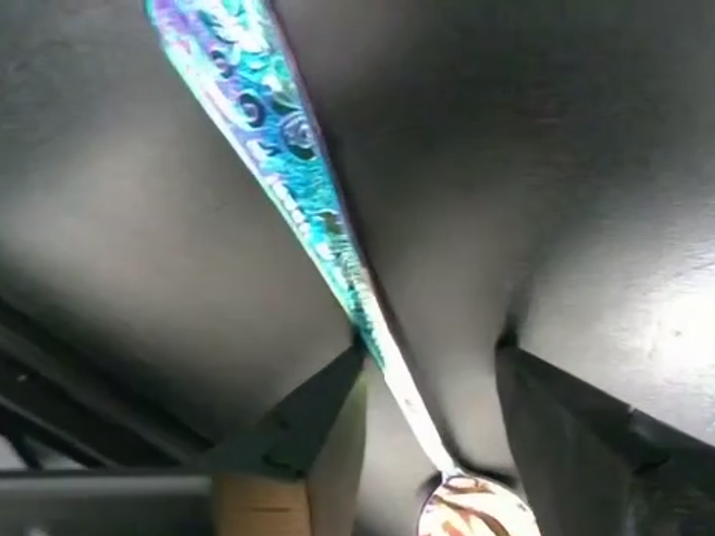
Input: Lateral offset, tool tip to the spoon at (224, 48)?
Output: 4 centimeters to the left
